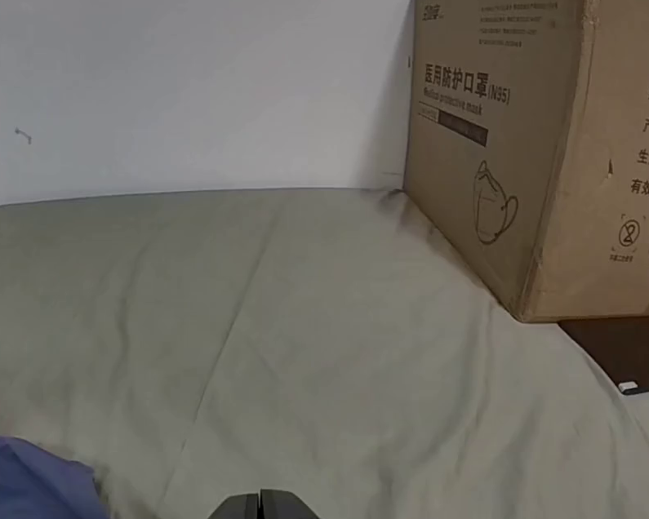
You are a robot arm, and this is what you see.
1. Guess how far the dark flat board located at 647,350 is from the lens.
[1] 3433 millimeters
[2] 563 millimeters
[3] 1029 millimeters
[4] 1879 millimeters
2
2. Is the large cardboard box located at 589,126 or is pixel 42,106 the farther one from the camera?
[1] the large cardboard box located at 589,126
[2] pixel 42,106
2
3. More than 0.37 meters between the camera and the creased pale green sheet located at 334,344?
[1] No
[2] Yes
2
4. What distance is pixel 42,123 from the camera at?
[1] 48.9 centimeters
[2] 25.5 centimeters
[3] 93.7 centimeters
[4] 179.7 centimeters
3
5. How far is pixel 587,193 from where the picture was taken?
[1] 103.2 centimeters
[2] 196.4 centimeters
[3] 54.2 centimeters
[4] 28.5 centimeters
3
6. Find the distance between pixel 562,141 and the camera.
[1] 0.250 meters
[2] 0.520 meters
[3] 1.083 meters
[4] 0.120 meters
2
